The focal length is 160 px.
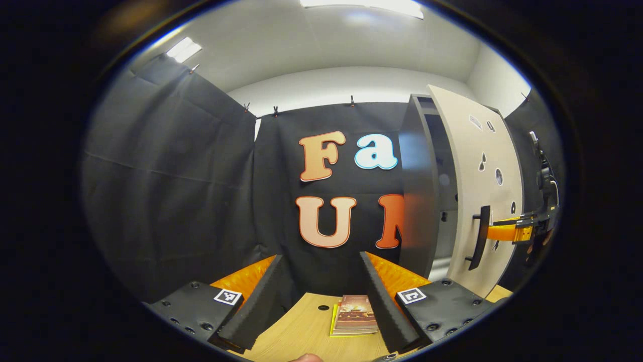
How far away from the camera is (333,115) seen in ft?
3.150

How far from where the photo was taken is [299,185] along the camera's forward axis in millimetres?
885

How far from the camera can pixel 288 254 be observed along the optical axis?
844 millimetres

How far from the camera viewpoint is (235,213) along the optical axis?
0.752 metres

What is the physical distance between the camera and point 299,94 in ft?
5.394

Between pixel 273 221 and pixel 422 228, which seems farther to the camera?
pixel 273 221

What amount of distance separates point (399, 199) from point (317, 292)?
76.5 centimetres

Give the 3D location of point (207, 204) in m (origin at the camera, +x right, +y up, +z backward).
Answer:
(-0.513, -0.113, -0.586)

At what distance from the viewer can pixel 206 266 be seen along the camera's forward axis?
0.475 m

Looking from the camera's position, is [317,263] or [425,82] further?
[425,82]

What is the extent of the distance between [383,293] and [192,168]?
0.759m

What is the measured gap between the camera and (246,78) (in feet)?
5.799

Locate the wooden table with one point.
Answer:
(301, 334)

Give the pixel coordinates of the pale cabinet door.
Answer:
(482, 186)

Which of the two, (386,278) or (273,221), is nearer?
(386,278)

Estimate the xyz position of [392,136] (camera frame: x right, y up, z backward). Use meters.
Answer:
(0.399, 0.290, -0.799)

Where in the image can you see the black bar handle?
(479, 236)

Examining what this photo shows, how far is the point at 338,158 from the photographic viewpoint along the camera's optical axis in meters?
0.858

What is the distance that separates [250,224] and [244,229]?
0.183 ft

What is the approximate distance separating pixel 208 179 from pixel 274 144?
50.7 cm
